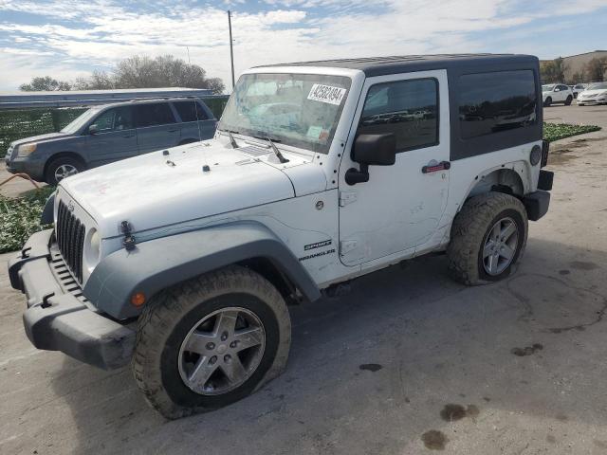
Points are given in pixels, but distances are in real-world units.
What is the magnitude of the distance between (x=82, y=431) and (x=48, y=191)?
789 centimetres

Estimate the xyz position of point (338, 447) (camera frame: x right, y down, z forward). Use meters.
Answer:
(0.19, 1.19, 2.53)

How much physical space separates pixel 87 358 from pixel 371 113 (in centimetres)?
233

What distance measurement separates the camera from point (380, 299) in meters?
4.25

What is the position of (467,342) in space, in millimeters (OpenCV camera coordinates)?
(1222, 861, 3496)

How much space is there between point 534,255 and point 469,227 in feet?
5.14

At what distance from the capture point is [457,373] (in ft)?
10.2

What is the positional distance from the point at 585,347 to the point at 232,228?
2.68 metres

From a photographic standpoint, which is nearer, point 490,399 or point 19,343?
point 490,399

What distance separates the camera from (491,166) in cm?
414

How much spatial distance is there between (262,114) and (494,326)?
2.51 m

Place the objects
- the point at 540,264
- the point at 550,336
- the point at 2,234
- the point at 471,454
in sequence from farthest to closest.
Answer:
1. the point at 2,234
2. the point at 540,264
3. the point at 550,336
4. the point at 471,454

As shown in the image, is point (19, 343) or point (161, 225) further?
point (19, 343)

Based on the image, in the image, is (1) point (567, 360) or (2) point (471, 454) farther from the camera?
(1) point (567, 360)

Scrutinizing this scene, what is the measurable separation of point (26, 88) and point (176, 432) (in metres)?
65.3

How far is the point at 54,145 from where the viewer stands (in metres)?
9.60

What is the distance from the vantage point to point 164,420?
2.79 meters

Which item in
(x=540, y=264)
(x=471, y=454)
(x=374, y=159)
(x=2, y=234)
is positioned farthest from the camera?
(x=2, y=234)

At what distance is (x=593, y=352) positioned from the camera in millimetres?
3330

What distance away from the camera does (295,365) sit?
3297 millimetres

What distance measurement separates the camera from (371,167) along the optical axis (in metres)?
3.29

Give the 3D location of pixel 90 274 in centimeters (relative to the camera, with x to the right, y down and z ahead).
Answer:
(-118, 26, 259)

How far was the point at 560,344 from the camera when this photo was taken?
3434 mm
